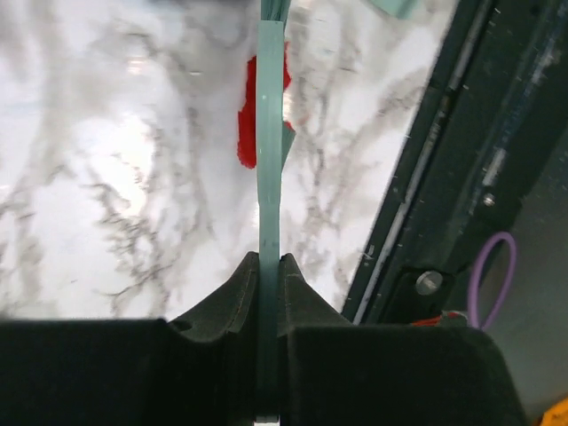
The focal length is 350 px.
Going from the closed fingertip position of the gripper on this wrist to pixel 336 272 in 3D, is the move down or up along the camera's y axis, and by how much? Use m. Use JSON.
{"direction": "down", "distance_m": 0.034}

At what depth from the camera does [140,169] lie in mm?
247

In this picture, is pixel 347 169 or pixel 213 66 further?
pixel 347 169

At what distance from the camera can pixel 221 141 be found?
0.253m

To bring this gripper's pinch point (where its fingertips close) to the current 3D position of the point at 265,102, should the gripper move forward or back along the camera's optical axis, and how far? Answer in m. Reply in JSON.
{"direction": "back", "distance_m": 0.025}

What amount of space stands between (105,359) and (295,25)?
9.70 inches

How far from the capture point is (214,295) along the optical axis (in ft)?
0.312

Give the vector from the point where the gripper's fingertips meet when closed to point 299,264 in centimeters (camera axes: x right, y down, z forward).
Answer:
(1.8, 2.5, 16.7)

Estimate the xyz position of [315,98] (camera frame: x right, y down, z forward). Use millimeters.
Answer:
(22, -88, 256)

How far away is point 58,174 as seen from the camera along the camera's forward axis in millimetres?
234

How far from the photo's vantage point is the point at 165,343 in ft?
0.113

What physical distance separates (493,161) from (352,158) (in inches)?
5.61

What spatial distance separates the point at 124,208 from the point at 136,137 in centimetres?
5.4

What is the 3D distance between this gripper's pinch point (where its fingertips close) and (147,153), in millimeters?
145

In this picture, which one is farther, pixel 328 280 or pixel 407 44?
pixel 328 280

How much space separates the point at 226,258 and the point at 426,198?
19.1 cm

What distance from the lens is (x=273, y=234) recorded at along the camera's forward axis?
0.435 ft

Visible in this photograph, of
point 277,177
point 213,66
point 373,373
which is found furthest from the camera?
point 213,66

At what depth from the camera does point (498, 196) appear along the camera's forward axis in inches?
13.30

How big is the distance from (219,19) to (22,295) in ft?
0.815

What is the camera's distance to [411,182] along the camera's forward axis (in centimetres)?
31.3

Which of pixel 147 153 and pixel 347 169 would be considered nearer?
pixel 147 153

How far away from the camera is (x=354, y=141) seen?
279mm

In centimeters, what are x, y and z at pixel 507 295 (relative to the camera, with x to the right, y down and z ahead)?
(26.2, 9.3, 40.9)

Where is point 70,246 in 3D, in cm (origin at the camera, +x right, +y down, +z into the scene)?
(-16.1, 2.2, 25.7)

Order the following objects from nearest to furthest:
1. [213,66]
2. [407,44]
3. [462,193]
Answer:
[213,66]
[407,44]
[462,193]

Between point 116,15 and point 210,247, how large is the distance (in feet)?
0.560
